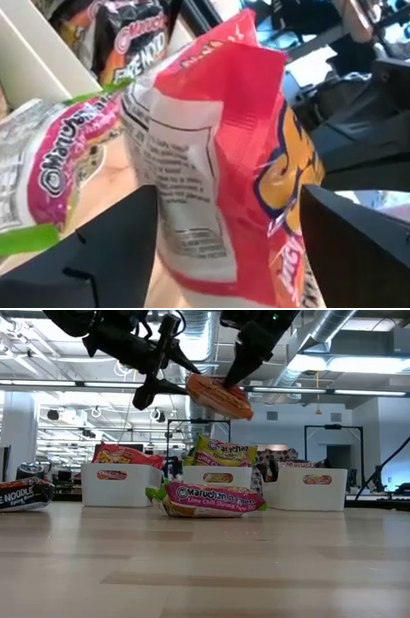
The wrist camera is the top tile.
Need to know the nearer one: the spot at pixel x=187, y=160 or the spot at pixel x=289, y=0.
The spot at pixel x=187, y=160
How far does the spot at pixel x=236, y=174 lie from the point of view of this shot?
9.9 centimetres
Range to the spot at pixel x=1, y=249?
18.9 centimetres
Find the distance between the spot at pixel x=269, y=24 and the camera.
246.5 centimetres
How much depth separates the spot at pixel x=335, y=226 from the spot at pixel x=295, y=16?
227.2 centimetres
How far is the spot at pixel x=236, y=174 located from the spot at pixel x=1, y=249?
14.8 centimetres
Please determine how far apart the spot at pixel x=187, y=160 and the spot at pixel x=335, y=226 are.
4.0 centimetres
